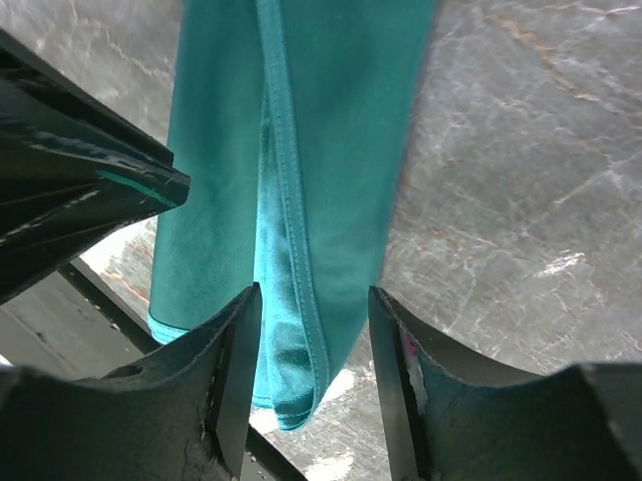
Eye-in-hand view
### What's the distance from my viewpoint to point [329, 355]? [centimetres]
17.7 cm

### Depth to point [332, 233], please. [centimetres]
16.8 cm

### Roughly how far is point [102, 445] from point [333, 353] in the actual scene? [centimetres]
13.8 cm

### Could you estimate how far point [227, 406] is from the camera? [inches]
3.7 in

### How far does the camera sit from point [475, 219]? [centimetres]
16.7 cm

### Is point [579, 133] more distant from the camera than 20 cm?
nope

